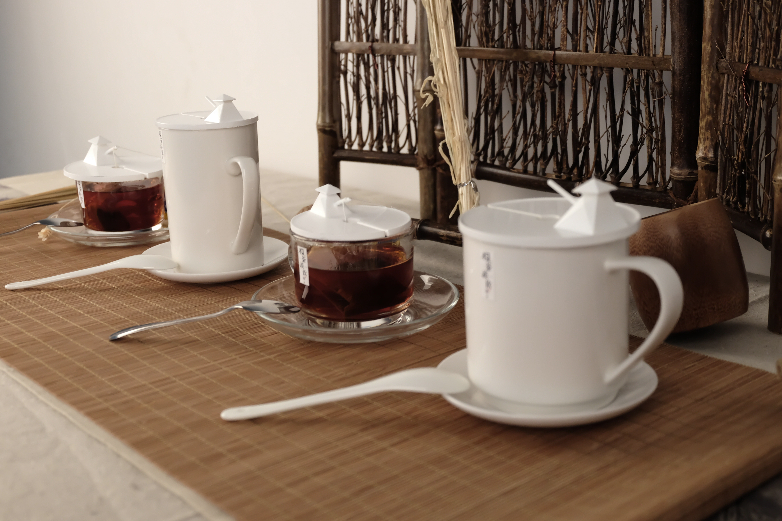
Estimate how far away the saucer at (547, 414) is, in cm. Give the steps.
Opposite edges: (438, 367), (658, 382)
Actual span: about 12.2 cm
Span in pixels = sqrt((658 - 438)^2 + (382 - 367)^2) = 221 px
Focal length: about 1020 px
Distance from the camera = focal length * actual span / span in pixels = 1020 * 12.2 / 221 = 56.3 cm
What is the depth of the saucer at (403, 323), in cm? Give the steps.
Opposite edges: (257, 313), (454, 305)
Actual span: about 13.6 cm
Span in pixels = sqrt((454 - 257)^2 + (313 - 305)^2) = 197 px
Distance from the camera = focal length * actual span / span in pixels = 1020 * 13.6 / 197 = 70.4 cm
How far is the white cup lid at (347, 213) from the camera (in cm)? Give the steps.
Opposite edges: (316, 190), (411, 225)
Actual span: about 6.8 cm
Span in pixels = sqrt((411 - 316)^2 + (225 - 190)^2) = 101 px
Distance from the camera = focal length * actual span / span in pixels = 1020 * 6.8 / 101 = 68.7 cm
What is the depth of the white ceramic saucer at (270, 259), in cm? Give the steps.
Opposite edges: (144, 253), (287, 244)
Actual span: about 11.6 cm
Span in pixels = sqrt((287 - 144)^2 + (253 - 244)^2) = 143 px
Distance from the camera = focal length * actual span / span in pixels = 1020 * 11.6 / 143 = 82.7 cm
